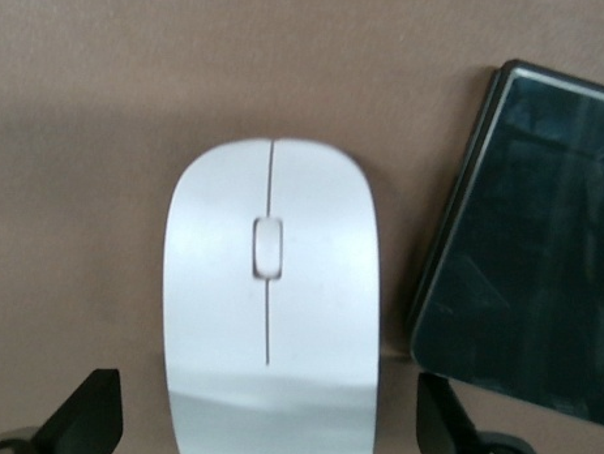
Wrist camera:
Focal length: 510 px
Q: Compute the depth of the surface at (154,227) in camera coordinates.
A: About 5.9 inches.
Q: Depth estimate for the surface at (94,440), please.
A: About 5.3 inches.
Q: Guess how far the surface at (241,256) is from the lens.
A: About 4.9 inches.
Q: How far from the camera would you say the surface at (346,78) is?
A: About 5.3 inches.
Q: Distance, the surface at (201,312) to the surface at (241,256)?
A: About 0.7 inches.
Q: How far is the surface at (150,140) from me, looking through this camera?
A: About 5.7 inches.
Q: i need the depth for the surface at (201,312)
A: About 5.0 inches.
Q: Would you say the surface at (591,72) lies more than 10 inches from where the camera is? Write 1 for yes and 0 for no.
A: 0
